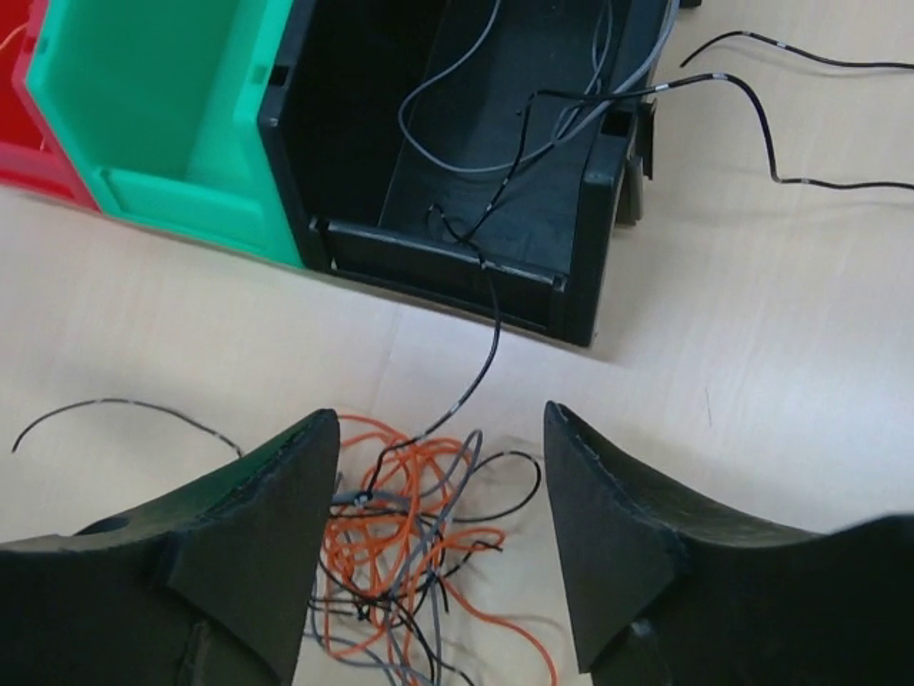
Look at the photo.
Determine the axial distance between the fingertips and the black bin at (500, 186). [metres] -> About 0.12 metres.
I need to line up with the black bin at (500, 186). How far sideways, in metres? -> Right by 0.02 metres.
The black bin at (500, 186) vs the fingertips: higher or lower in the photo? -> Higher.
